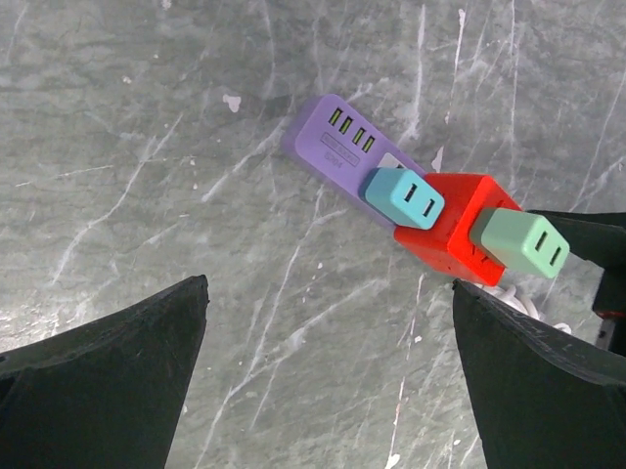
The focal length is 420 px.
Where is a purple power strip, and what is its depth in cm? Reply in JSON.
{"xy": [334, 142], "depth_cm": 28.7}
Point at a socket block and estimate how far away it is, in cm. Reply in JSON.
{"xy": [515, 234], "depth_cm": 24.3}
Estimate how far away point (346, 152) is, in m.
0.293
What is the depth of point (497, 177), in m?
0.400
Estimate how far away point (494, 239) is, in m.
0.253
